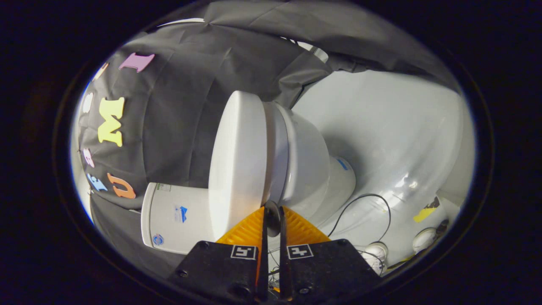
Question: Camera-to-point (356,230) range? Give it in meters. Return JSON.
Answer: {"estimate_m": 0.358}

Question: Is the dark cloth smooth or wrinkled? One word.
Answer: Wrinkled

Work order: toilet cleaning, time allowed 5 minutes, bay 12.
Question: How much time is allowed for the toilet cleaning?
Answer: The work order allows 5 minutes.

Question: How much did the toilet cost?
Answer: Can't tell from the photo.

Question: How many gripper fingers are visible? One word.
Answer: Two

